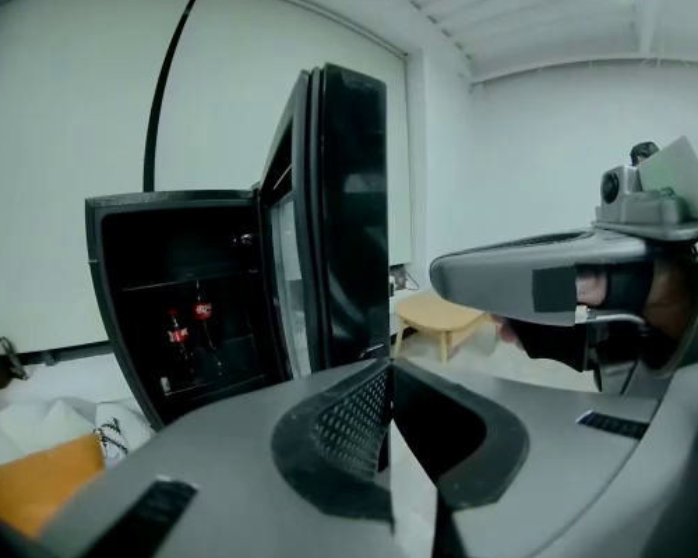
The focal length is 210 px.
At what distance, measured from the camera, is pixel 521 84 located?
1286 millimetres

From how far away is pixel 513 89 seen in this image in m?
1.381

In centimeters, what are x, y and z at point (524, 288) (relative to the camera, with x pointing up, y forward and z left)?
(-0.5, 6.7, -6.9)

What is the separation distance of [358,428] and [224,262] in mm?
496

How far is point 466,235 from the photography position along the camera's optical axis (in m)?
1.958

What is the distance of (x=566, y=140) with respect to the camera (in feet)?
3.864

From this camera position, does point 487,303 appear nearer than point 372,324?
Yes

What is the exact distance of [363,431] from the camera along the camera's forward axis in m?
0.085

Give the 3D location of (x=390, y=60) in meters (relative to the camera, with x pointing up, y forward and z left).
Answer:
(1.891, 1.250, -0.272)

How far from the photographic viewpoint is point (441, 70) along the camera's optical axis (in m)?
1.348

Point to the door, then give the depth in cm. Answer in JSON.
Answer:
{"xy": [344, 207], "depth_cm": 10.3}

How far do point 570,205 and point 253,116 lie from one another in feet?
9.301

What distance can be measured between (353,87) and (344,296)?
11.5cm

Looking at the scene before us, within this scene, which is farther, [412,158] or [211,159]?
[412,158]

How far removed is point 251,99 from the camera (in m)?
0.907

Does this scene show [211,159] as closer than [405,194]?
Yes

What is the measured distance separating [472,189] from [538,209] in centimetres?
77.7

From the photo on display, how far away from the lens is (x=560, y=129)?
1.179m
